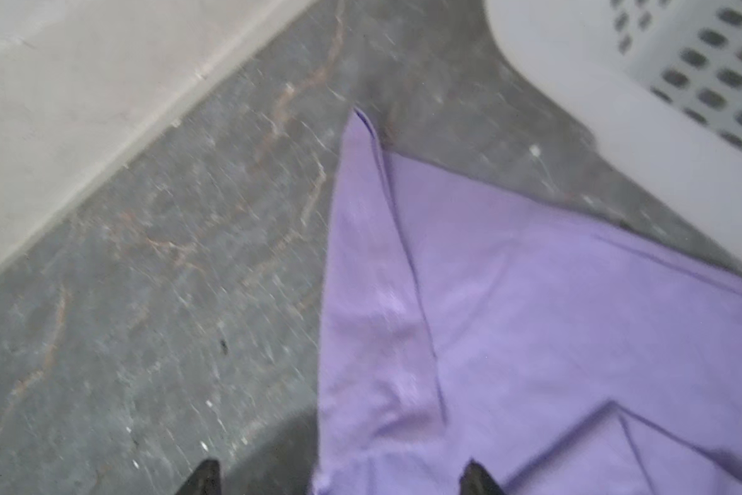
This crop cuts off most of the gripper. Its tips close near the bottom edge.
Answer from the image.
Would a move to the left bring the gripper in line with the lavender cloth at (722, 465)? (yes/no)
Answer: No.
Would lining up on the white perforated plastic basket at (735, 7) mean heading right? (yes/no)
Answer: Yes.
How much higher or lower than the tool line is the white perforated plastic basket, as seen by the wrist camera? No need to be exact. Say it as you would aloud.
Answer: Nine centimetres up.
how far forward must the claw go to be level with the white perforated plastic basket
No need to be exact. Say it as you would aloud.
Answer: Fourteen centimetres.
